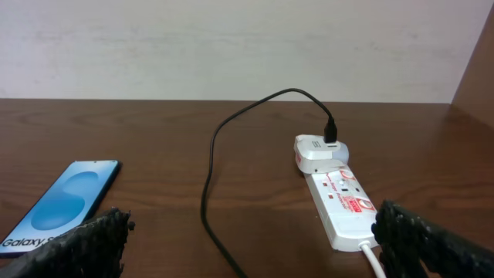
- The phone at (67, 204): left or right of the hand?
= left
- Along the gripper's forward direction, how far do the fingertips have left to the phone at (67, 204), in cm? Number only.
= 17.8
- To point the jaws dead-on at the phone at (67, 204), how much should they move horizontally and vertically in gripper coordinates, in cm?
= 22.5 left, 13.6 down
